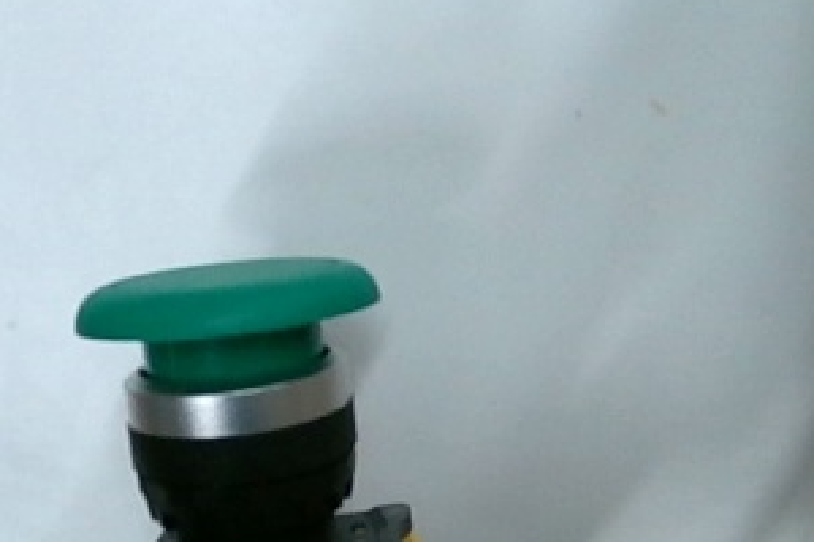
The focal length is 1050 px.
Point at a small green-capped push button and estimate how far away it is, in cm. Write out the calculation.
Position in the image: (221, 326)
Edge pixels: (108, 341), (356, 310)
Size in the image = √((356 - 108)² + (341 - 310)²) = 250 px
Physical size ≈ 3.1 cm
Distance = focal length × physical size / size in the image = 1050 × 3.1 / 250 = 13.0 cm
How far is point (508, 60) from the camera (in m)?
0.21
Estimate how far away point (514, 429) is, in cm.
22.3
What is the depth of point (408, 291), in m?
0.22
